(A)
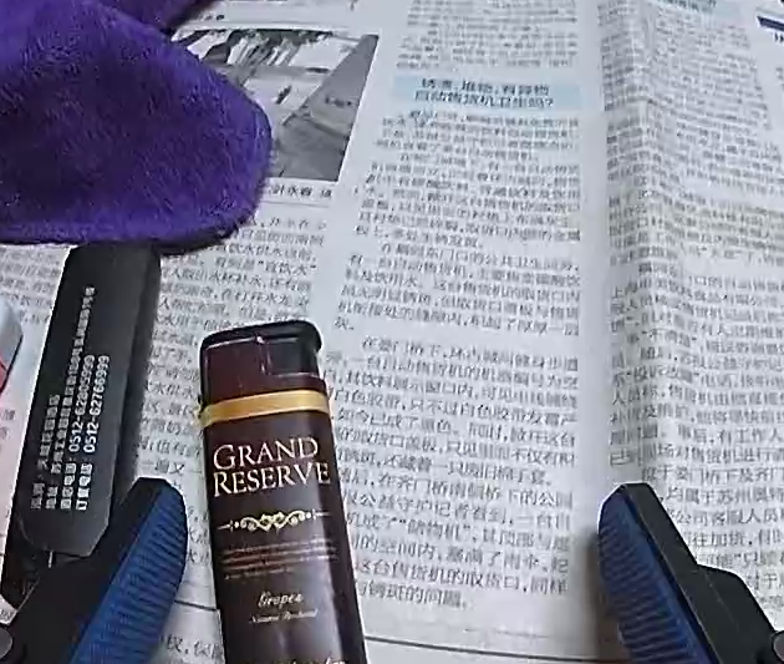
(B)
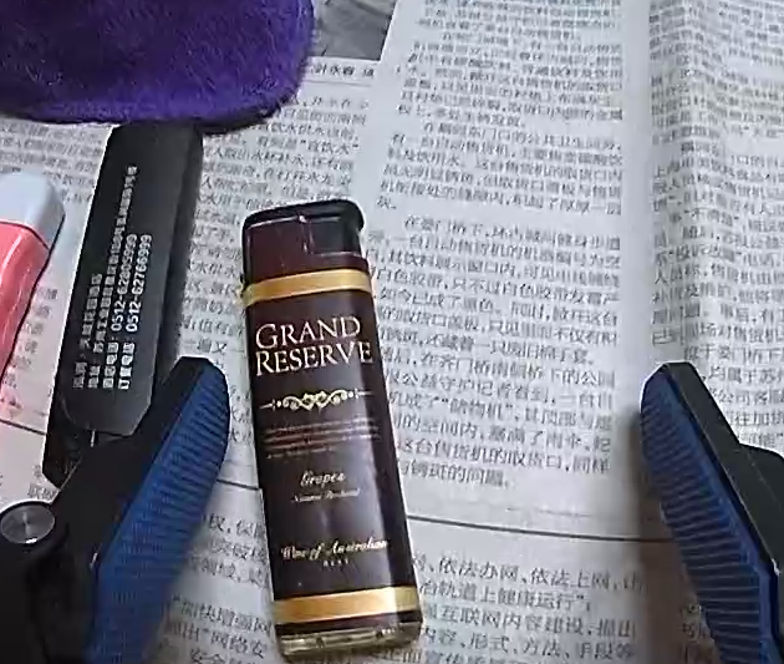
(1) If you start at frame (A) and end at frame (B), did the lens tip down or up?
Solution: Down.
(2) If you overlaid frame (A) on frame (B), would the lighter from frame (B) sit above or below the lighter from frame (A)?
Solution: Above.
